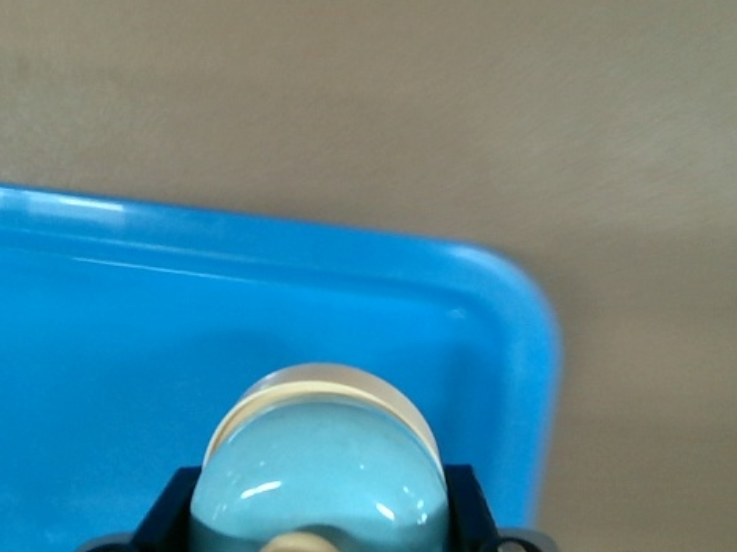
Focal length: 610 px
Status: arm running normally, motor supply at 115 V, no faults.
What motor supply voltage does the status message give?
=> The motor supply is at 115 V.
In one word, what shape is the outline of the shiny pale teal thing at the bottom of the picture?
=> Round
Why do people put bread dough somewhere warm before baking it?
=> Warmth helps the yeast work so the dough rises.
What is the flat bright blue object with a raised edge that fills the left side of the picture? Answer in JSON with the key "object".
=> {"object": "tray"}
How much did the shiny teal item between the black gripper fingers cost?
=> Can't tell from the photo.
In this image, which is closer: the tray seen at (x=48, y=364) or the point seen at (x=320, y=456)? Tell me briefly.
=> Going with the point seen at (x=320, y=456).
